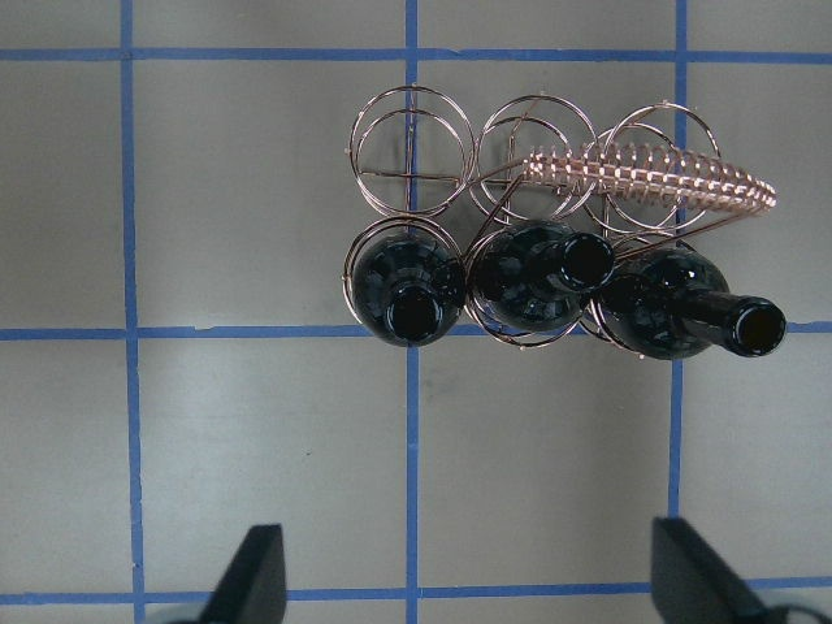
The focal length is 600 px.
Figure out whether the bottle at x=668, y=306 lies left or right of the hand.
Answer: Right.
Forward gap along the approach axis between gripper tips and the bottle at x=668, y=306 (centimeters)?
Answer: 19.2 centimeters.
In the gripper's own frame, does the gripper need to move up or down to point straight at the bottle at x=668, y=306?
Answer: Up.
